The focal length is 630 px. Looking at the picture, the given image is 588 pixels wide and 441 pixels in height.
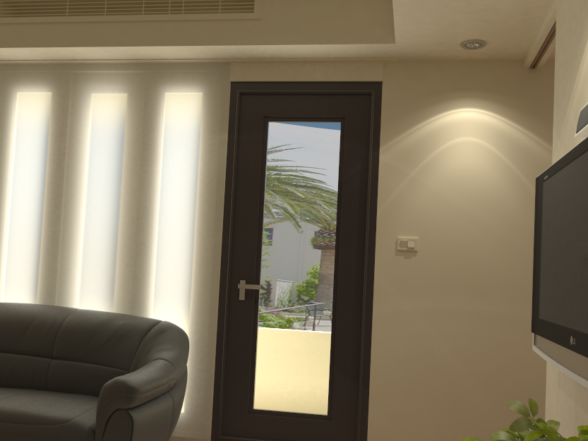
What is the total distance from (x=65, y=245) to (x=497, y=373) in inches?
116

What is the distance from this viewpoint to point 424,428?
3799 mm

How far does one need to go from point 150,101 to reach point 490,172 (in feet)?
7.52

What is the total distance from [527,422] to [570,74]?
6.02ft

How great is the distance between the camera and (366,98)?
4.08m

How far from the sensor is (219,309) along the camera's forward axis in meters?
4.11

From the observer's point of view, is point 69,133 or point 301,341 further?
point 69,133

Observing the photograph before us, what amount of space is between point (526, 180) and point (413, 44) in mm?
1077

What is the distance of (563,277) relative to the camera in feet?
7.05

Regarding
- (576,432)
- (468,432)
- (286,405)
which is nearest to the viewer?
(576,432)

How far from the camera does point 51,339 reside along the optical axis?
3.83 metres

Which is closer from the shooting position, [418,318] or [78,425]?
[78,425]

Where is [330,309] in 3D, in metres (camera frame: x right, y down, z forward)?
(0.23, 0.58, 4.03)

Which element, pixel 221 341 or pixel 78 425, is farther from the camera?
pixel 221 341

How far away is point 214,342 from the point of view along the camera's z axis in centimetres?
408

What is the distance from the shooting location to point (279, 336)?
4.07 metres

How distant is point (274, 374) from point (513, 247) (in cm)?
171

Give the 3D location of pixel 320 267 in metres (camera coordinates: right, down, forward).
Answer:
(0.17, 0.31, 4.07)

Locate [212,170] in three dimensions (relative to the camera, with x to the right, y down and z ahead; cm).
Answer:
(-54, -33, 418)

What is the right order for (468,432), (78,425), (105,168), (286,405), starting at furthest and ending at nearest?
1. (105,168)
2. (286,405)
3. (468,432)
4. (78,425)

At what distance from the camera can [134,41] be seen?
406 centimetres

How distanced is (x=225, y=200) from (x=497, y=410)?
7.10ft

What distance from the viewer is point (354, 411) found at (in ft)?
12.8
